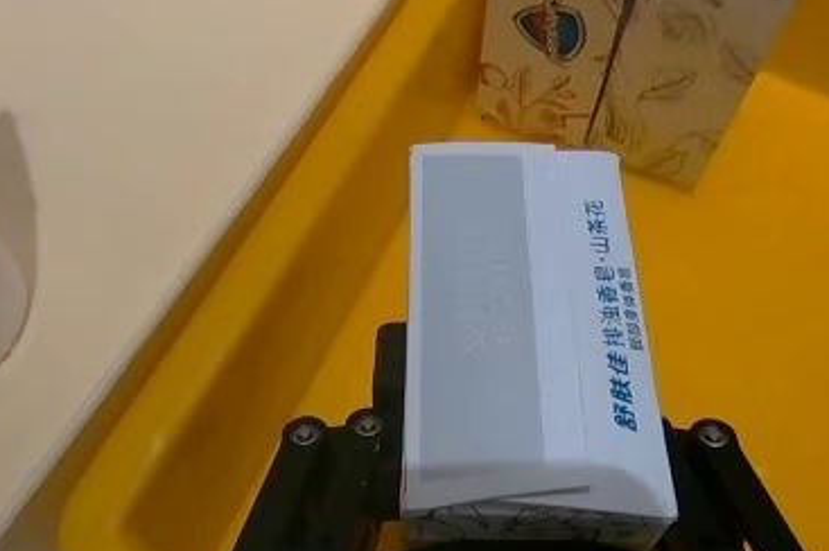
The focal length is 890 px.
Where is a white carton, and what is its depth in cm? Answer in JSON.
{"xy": [531, 416], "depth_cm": 12.4}
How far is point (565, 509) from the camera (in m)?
0.12
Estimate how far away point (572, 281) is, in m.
0.14
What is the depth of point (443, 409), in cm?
12.5
